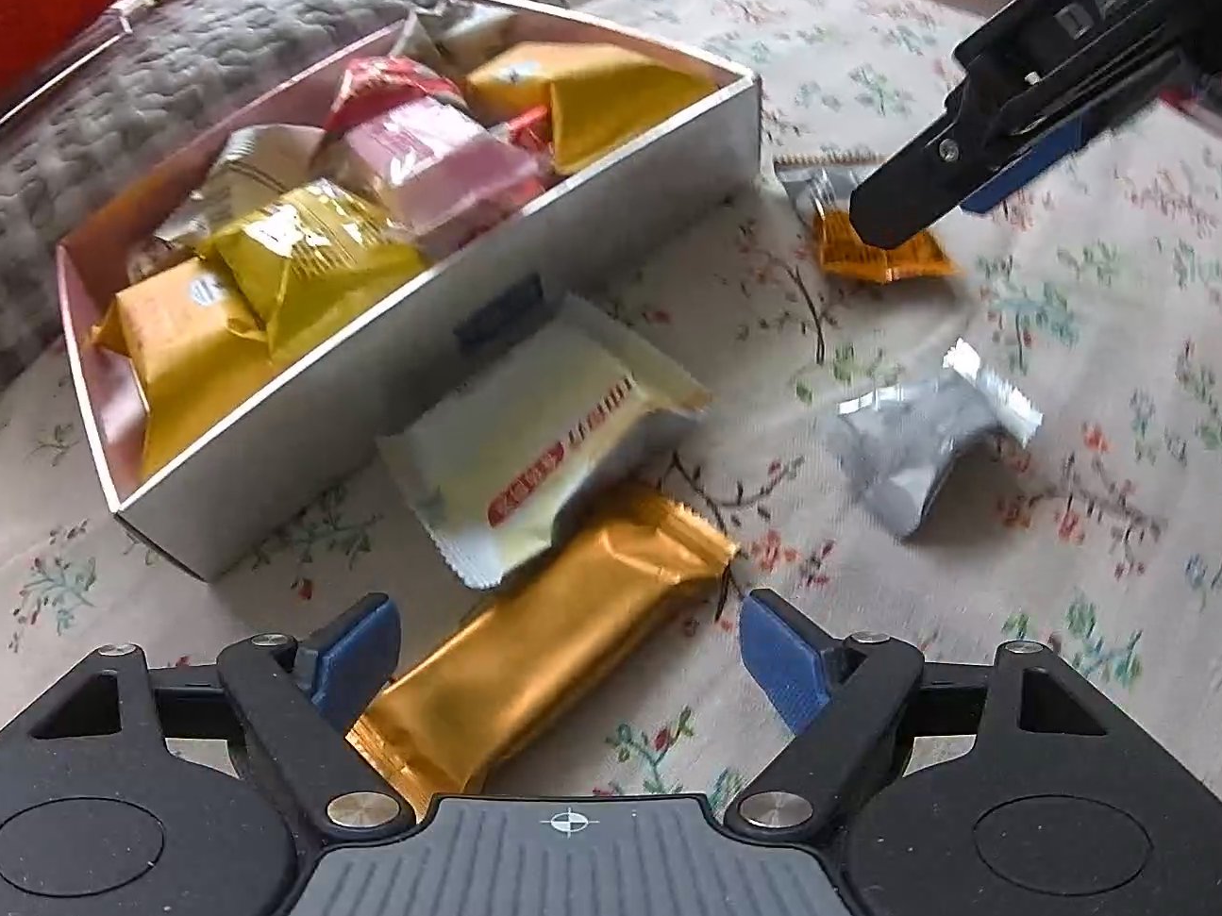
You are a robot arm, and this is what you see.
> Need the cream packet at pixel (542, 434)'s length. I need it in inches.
close to 3.4in
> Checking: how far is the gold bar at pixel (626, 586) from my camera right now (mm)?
Around 170mm.
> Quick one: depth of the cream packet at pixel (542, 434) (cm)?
Estimated at 19.4cm.
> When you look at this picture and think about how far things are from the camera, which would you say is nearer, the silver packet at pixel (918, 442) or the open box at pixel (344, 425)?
That's the silver packet.
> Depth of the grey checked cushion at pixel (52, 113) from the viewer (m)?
That's 0.302m.
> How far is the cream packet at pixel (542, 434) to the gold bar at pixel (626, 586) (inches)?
Around 1.9in.
